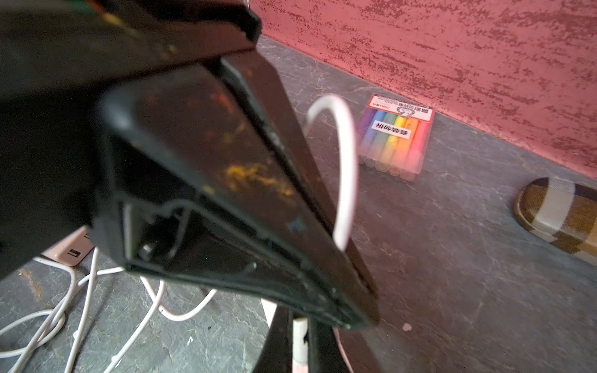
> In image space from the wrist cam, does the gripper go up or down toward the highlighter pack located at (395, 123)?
Up.
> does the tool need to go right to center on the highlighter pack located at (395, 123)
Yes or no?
Yes.
